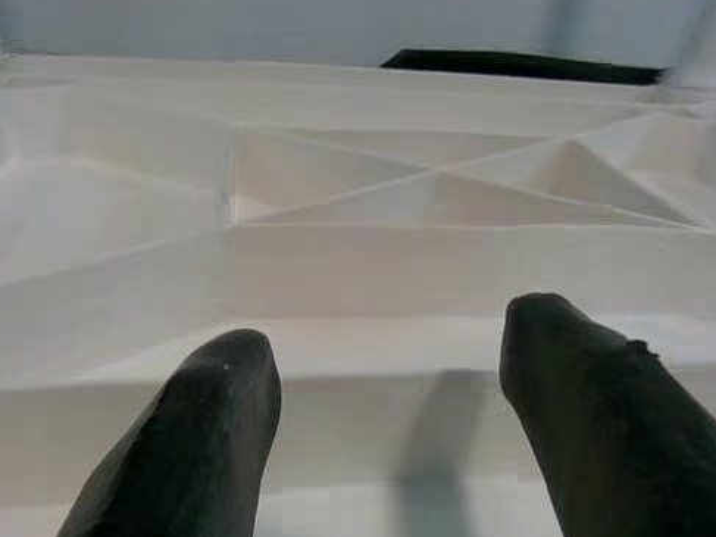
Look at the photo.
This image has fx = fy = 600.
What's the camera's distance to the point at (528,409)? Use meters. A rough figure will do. About 0.09 m
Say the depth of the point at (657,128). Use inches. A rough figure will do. About 15 in
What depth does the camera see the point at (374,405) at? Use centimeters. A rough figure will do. About 12 cm
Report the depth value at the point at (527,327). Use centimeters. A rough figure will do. About 10 cm
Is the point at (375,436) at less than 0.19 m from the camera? Yes
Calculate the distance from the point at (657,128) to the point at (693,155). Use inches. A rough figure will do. About 1 in
